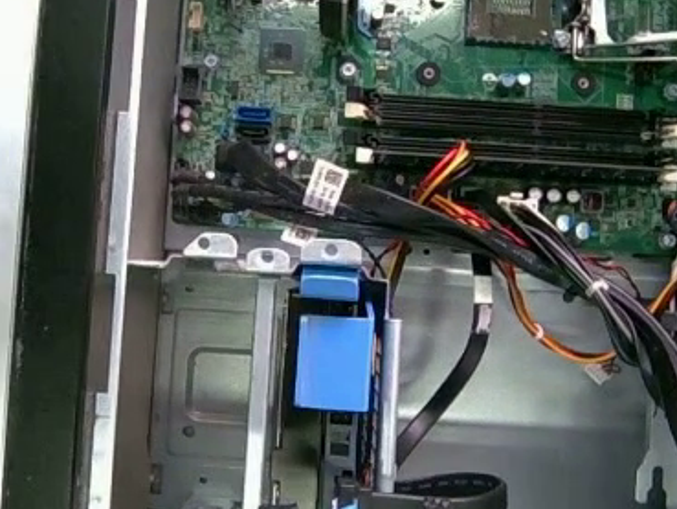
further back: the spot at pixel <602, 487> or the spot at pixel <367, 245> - The spot at pixel <602, 487>
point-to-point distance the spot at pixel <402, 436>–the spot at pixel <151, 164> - 0.159 metres
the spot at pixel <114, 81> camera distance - 0.195 metres
